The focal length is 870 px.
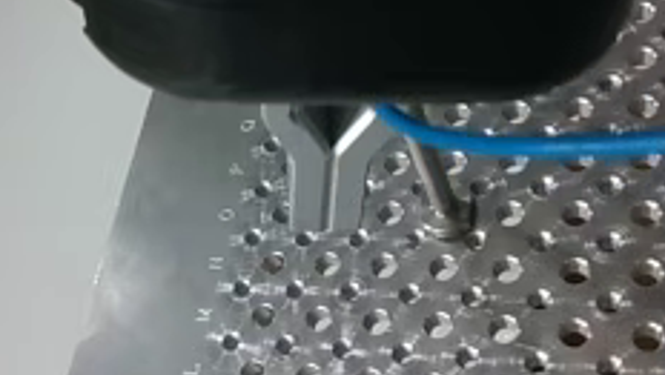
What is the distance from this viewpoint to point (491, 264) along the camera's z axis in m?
0.29

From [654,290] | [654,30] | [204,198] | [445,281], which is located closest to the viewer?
[654,290]

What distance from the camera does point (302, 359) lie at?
290mm

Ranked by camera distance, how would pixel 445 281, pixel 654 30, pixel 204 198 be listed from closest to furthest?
pixel 445 281
pixel 654 30
pixel 204 198

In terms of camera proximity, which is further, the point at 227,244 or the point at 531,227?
the point at 227,244

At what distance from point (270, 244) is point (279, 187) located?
0.02 m

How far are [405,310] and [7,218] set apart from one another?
1126 millimetres

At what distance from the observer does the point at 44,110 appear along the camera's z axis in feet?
4.56

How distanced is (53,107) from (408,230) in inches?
47.09

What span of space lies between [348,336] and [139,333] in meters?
0.08

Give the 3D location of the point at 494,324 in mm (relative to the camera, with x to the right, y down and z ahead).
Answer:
(50, 43, 279)

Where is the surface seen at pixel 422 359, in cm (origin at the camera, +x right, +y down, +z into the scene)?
(2.8, 5.4, 27.9)

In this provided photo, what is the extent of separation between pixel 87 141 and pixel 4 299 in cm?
27.2

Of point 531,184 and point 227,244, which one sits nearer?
point 531,184

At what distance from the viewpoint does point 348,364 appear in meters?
0.28

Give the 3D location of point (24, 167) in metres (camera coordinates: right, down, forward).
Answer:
(-0.484, -0.031, 1.336)

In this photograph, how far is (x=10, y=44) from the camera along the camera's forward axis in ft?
4.89

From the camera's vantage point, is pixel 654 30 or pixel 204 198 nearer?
pixel 654 30

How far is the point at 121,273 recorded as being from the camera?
12.84 inches

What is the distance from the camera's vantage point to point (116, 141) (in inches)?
51.89

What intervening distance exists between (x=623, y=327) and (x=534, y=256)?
34 millimetres

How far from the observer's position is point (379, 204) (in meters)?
0.31

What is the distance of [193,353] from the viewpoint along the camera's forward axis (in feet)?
0.99
